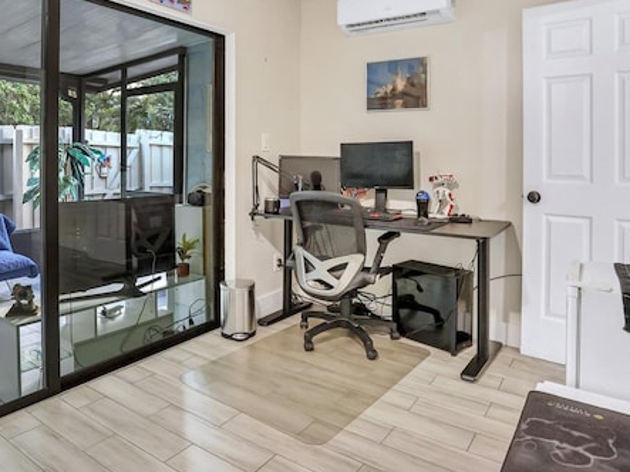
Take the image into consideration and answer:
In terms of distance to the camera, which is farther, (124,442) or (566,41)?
(566,41)

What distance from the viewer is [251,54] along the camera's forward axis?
3363mm

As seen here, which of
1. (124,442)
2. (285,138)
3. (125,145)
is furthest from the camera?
(285,138)

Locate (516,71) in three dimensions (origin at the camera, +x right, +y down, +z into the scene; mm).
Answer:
(1235, -1014, 3066)

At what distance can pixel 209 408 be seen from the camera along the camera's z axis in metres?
2.31

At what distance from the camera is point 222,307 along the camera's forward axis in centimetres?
326

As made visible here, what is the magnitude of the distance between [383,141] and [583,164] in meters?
1.24

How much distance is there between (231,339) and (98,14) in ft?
6.78

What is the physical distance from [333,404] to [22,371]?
1.51 meters

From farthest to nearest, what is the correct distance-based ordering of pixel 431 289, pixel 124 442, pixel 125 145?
pixel 431 289 → pixel 125 145 → pixel 124 442

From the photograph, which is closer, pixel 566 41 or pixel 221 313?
pixel 566 41

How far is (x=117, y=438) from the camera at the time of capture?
204 cm

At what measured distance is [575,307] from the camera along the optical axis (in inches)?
49.5

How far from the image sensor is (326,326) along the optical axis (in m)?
3.12

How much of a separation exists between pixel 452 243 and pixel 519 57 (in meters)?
1.24

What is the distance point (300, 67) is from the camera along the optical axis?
3.89 metres

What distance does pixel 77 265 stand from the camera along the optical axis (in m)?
2.50

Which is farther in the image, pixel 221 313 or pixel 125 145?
pixel 221 313

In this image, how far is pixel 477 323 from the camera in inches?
122

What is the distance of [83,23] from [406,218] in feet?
7.12

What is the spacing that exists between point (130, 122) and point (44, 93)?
545 mm

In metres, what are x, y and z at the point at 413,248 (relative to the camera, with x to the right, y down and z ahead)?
(0.69, 0.08, 3.57)

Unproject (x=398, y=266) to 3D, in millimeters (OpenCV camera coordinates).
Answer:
(543, 195, 3282)
